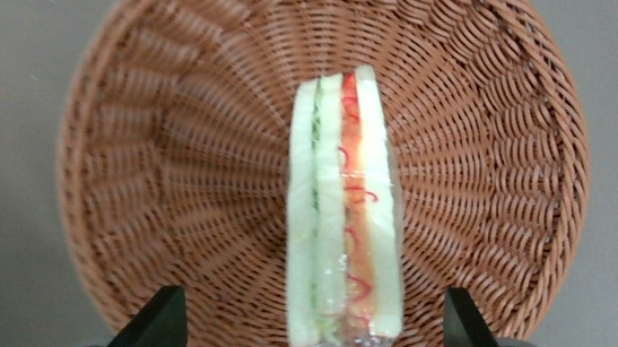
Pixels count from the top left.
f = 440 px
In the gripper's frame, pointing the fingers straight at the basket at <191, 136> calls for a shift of 9 centimetres left and 4 centimetres up.
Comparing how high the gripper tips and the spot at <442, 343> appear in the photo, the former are higher.
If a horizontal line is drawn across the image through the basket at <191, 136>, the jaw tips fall below it.
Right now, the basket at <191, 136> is 16 centimetres from the gripper tips.
